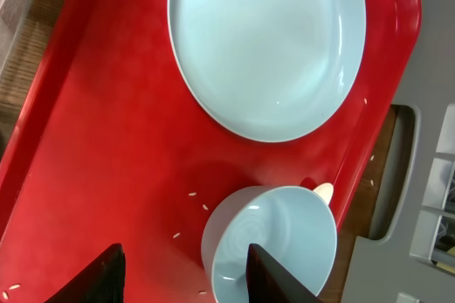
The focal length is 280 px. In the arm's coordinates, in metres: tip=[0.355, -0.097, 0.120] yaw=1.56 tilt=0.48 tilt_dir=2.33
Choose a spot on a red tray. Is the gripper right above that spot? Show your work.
Red tray: pixel (119, 147)
Spot straight below the gripper: (126, 181)
Error right in the image ≈ -0.005 m
Error up in the image ≈ 0.026 m
Image right, in the arm's axes = (cos(yaw), sin(yaw)) = (cos(1.56), sin(1.56)) = (0.011, 1.000)
Image up, in the arm's axes = (-sin(yaw), cos(yaw)) = (-1.000, 0.011)
Move = error right * image right + error up * image up = -0.005 * (0.011, 1.000) + 0.026 * (-1.000, 0.011) = (-0.026, -0.005) m
Goal = tip + move = (0.355, -0.097) + (-0.026, -0.005) = (0.329, -0.102) m
Distance to move = sqrt((-0.026)^2 + (-0.005)^2) = 0.026 m
Lined up (within 0.02 m)? 0.026 >= 0.02, so no
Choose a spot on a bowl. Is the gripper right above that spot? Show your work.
Bowl: pixel (276, 217)
Spot straight below the gripper: (126, 181)
Error right in the image ≈ 0.138 m
Error up in the image ≈ -0.043 m
Image right, in the arm's axes = (cos(yaw), sin(yaw)) = (cos(1.56), sin(1.56)) = (0.011, 1.000)
Image up, in the arm's axes = (-sin(yaw), cos(yaw)) = (-1.000, 0.011)
Move = error right * image right + error up * image up = 0.138 * (0.011, 1.000) + (-0.043) * (-1.000, 0.011) = (0.045, 0.138) m
Goal = tip + move = (0.355, -0.097) + (0.045, 0.138) = (0.400, 0.041) m
Distance to move = sqrt(0.045^2 + 0.138^2) = 0.145 m
Lined up (within 0.02 m)? 0.145 >= 0.02, so no
